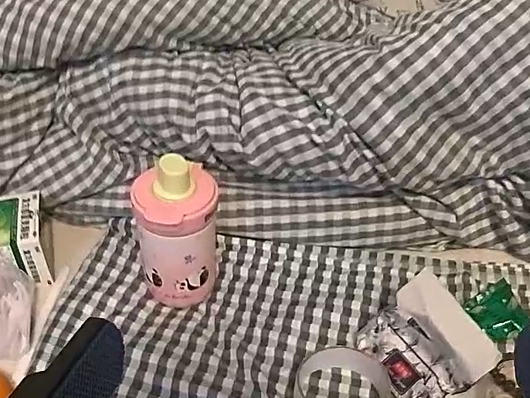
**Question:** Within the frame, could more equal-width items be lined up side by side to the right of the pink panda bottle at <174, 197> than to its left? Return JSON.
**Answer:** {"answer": "yes"}

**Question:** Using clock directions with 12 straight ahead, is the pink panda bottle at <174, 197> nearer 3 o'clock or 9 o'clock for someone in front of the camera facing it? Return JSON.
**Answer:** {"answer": "3 o'clock"}

